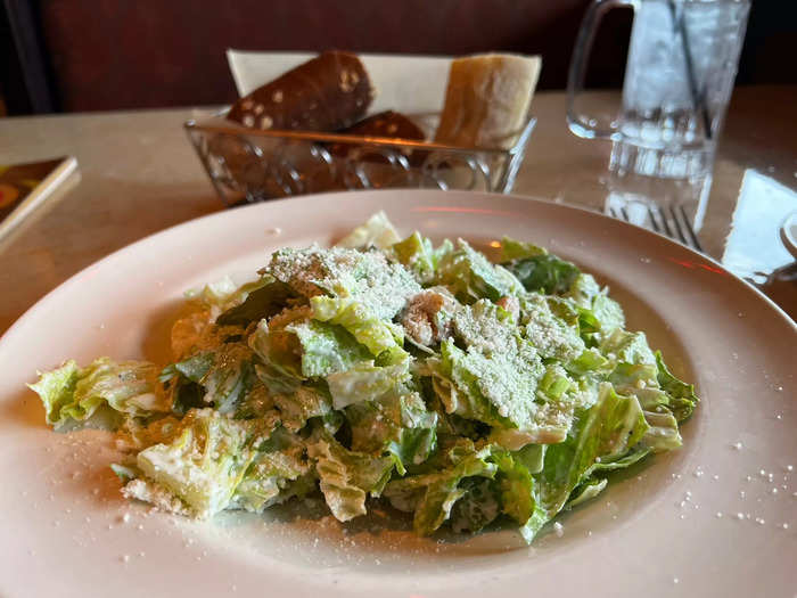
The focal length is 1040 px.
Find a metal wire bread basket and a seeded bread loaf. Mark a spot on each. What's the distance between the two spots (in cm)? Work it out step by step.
Metal wire bread basket: at (345, 163), depth ≈ 53.9 cm
Seeded bread loaf: at (310, 97), depth ≈ 55.8 cm
Gap in the image plane ≈ 4.3 cm
Depth gap = 55.8 − 53.9 = 1.9 cm
Straight-line distance = √(gap in the image plane² + depth gap²) = √(4.3² + 1.9²) = 4.7 cm
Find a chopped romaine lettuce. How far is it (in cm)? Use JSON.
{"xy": [386, 386], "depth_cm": 37.7}
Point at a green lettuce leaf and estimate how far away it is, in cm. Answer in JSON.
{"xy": [100, 392], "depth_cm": 38.8}
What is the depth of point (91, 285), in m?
0.44
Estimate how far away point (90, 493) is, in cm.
36.1
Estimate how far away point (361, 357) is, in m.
0.38
